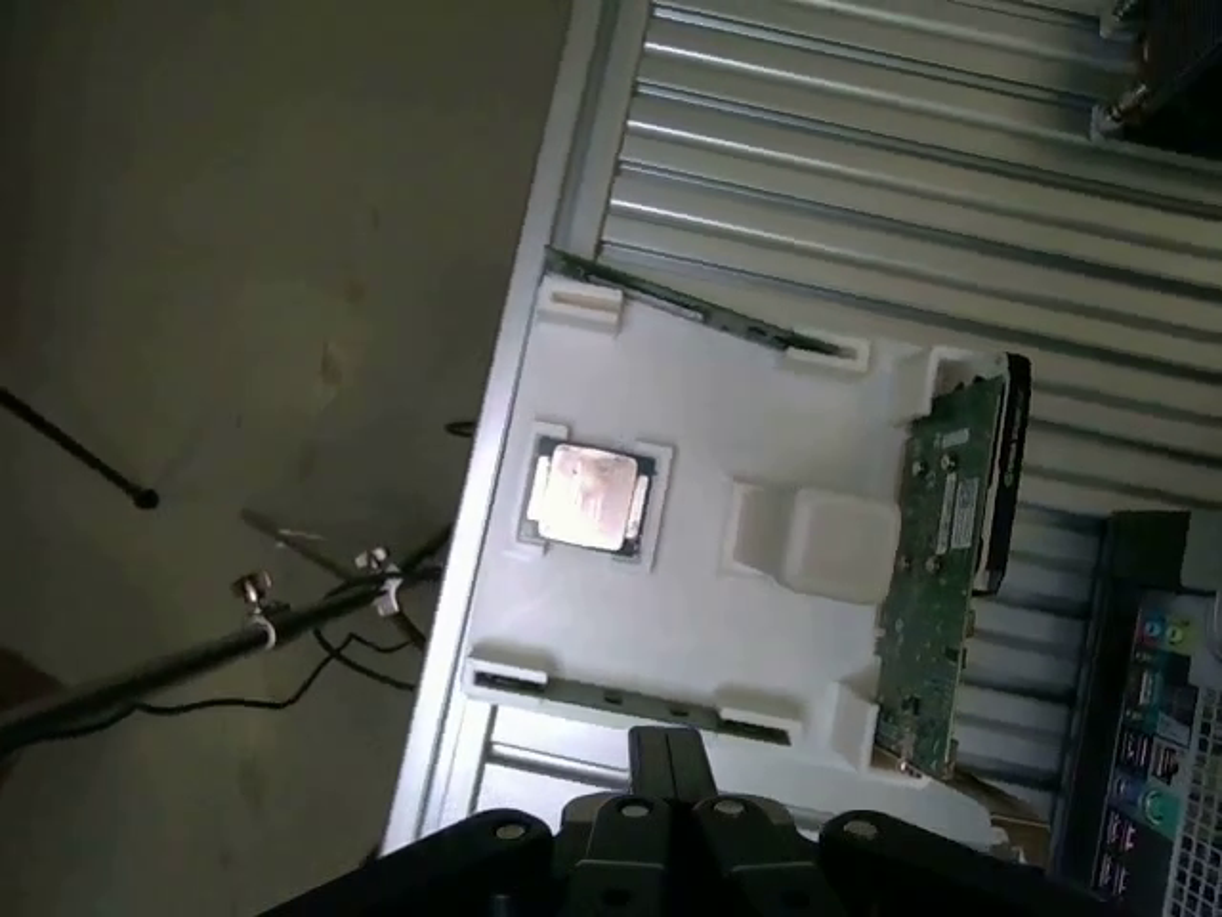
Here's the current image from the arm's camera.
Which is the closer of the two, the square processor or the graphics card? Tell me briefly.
Should be the graphics card.
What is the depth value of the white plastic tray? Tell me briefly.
Looks like 34.3 cm.
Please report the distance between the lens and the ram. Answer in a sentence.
I'd say 32.5 cm.
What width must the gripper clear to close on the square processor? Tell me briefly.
roughly 5.3 cm
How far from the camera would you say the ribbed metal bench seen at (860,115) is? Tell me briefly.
Estimated at 36.2 cm.
